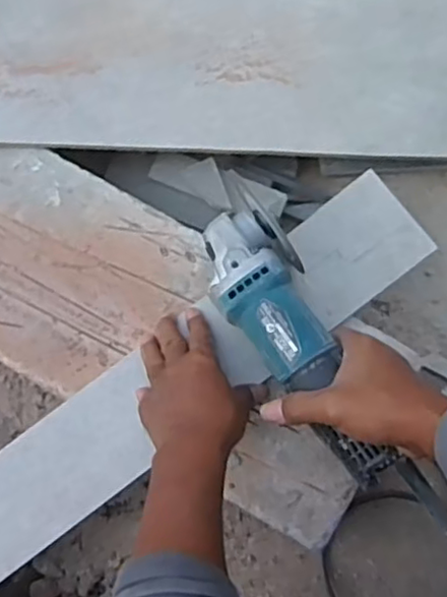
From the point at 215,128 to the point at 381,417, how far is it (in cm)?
35.5

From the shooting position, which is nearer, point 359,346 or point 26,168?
point 359,346

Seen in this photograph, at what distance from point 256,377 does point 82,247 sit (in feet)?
0.699

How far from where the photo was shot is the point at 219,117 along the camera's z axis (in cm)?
68.5

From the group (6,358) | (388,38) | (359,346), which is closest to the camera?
(359,346)

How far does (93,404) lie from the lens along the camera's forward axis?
61.2 centimetres

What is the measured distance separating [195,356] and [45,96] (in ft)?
1.099

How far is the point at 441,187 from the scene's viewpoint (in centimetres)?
72.7

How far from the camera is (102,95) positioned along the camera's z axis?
696 mm

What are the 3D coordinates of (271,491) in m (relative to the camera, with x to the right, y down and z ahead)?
(0.043, 0.173, 0.588)

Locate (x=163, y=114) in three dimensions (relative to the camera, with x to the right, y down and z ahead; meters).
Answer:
(-0.061, -0.186, 0.686)

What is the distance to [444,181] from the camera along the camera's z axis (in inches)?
28.68

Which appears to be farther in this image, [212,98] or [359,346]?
[212,98]

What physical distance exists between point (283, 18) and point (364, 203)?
9.88 inches

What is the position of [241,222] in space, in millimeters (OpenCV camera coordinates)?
(15, -63, 561)

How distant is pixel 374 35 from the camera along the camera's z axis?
72.6 cm

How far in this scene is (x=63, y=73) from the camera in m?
0.704

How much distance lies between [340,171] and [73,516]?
439mm

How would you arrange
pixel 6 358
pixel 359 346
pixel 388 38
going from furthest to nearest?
pixel 388 38, pixel 6 358, pixel 359 346

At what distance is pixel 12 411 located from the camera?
731 mm

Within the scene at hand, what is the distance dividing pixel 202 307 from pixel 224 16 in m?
0.336

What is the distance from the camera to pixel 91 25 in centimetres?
73.1
